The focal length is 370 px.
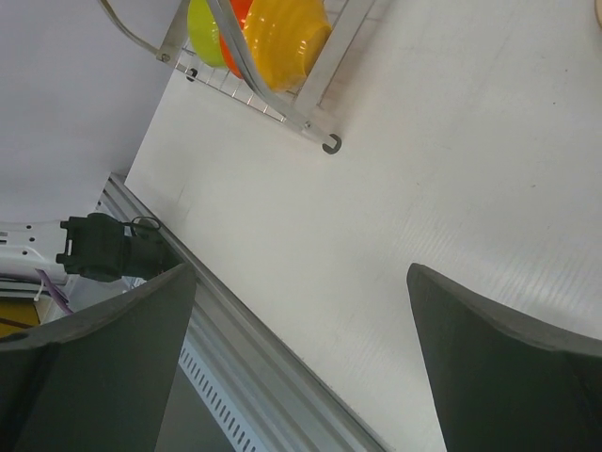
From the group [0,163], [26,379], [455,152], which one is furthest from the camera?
[0,163]

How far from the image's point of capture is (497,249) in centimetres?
30.8

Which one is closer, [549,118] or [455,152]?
[549,118]

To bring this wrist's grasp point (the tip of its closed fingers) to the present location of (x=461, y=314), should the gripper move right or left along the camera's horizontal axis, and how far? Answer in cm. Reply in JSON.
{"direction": "right", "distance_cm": 4.5}

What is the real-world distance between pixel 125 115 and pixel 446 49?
640 mm

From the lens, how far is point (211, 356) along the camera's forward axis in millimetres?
495

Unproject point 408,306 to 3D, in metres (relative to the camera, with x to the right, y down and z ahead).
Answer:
(0.100, 0.071, 0.345)

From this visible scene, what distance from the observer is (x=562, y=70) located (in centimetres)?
30.7

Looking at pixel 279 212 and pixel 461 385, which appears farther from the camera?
pixel 279 212

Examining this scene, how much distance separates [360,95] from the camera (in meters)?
0.430

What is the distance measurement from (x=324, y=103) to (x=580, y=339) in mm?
431

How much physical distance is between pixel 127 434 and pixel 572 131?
0.355 meters

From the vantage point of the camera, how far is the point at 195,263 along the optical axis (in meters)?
0.556

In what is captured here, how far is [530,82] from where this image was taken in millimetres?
319

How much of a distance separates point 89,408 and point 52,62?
76.4 cm

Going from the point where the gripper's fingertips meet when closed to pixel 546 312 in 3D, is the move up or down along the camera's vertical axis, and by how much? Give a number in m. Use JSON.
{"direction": "down", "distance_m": 0.045}

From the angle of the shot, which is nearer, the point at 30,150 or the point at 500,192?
the point at 500,192

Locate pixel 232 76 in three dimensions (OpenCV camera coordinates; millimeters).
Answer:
(-109, -243, 576)

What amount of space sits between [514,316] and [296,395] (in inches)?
13.84

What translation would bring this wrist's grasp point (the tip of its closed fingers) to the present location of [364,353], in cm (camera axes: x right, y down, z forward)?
(6.3, 10.4, 21.3)

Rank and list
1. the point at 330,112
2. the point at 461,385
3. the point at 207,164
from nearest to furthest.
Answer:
the point at 461,385, the point at 330,112, the point at 207,164

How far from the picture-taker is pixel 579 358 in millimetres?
57

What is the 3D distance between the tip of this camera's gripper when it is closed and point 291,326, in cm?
29.0

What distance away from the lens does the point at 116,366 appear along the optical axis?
0.288ft

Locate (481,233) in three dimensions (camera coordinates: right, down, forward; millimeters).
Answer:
(156, 2, 319)

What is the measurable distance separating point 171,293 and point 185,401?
0.458 meters

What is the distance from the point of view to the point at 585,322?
0.862 feet
